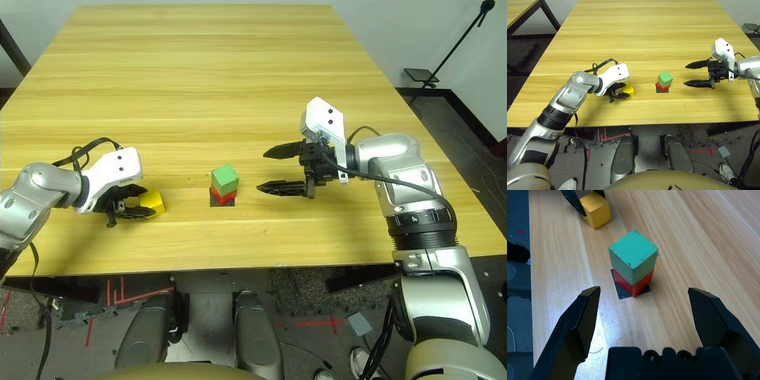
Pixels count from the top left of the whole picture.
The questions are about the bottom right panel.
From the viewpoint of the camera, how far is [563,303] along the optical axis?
22.1cm

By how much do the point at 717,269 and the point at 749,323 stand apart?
8.7 centimetres

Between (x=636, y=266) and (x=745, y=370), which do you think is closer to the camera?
(x=745, y=370)

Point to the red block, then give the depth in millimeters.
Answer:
(625, 283), 210 millimeters

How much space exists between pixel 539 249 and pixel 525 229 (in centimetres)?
136.8

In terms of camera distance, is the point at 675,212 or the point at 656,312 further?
the point at 675,212

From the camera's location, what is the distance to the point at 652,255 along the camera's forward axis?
0.171m

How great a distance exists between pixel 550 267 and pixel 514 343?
0.938 meters

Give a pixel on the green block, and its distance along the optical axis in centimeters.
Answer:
[633, 249], 17.4 centimeters

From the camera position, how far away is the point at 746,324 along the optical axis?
0.200 metres

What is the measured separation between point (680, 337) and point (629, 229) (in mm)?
205

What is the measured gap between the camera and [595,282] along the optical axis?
0.238 meters

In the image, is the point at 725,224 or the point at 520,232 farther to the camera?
the point at 520,232

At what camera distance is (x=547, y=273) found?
24.4 cm

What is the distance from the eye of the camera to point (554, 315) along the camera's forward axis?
0.213m

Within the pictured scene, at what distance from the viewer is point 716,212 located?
0.307m

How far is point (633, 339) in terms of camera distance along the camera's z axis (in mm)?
199

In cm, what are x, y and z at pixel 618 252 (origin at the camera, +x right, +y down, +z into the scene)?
(-1.4, -3.6, 17.3)

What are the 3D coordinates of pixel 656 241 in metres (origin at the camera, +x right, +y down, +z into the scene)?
(0.044, -0.078, 0.276)
